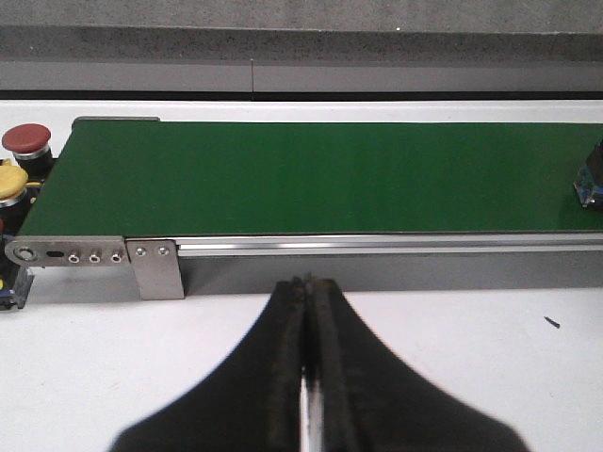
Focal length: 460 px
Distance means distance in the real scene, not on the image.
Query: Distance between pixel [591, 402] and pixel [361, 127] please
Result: Around 287 mm
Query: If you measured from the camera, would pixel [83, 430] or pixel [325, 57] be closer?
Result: Pixel [83, 430]
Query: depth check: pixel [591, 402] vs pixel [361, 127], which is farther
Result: Pixel [361, 127]
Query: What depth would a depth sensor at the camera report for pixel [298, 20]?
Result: Around 563 mm
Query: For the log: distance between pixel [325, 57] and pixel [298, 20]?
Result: Around 55 mm
